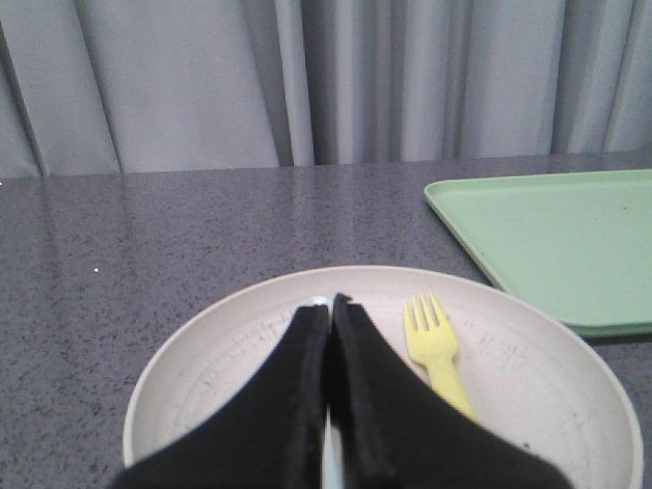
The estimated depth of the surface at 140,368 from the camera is 0.278 m.
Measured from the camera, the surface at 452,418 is 0.072 m away.
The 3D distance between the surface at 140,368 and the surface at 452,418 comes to 0.240 m.
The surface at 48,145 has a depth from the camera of 0.614 m.
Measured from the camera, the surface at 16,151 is 0.615 m away.
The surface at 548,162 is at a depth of 0.624 m.
